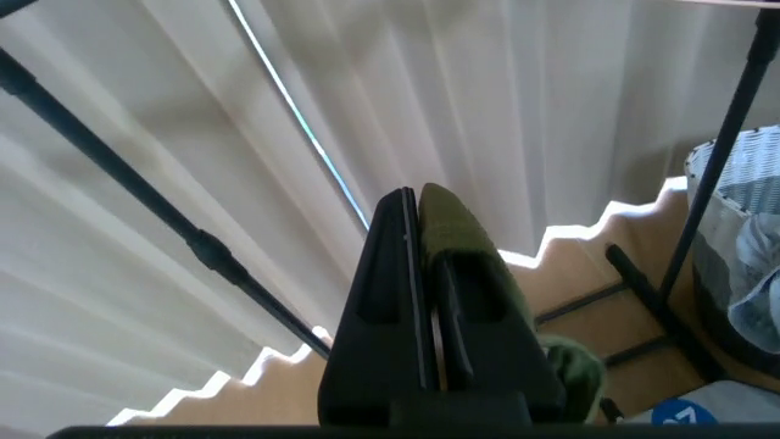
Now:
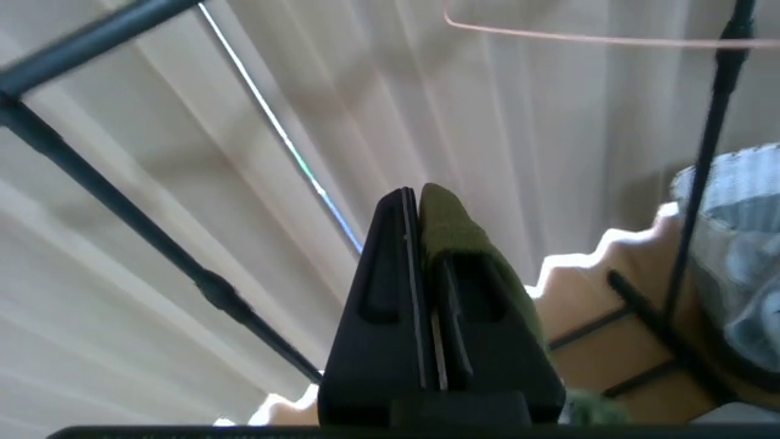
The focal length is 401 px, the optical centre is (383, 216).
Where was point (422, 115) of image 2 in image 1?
[430, 74]
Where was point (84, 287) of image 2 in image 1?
[78, 239]
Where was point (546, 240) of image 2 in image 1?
[548, 211]
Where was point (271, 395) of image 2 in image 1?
[265, 348]
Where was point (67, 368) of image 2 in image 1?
[64, 318]
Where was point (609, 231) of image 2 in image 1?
[612, 203]
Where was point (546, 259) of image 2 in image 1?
[547, 229]
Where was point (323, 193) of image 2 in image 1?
[322, 152]
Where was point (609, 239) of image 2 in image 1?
[611, 212]
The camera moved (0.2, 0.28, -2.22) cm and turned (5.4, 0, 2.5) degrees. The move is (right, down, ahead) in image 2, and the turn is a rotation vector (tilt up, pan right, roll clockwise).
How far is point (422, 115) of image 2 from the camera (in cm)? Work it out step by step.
Same point in image 1: (430, 74)
Lens distortion: small
Without the rotation = (430, 74) rotated by (-5.4, 0, -2.5) degrees = (423, 113)
Disparity in y = 113 - 115 = -2 px, too small to triangulate
Depth by eye ≈ 75.3 cm
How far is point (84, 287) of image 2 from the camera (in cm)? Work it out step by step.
Same point in image 1: (78, 239)
Lens distortion: small
Without the rotation = (78, 239) rotated by (-5.4, 0, -2.5) degrees = (77, 291)
Disparity in x = 77 - 84 = -7 px, too small to triangulate
Depth by eye ≈ 80.1 cm
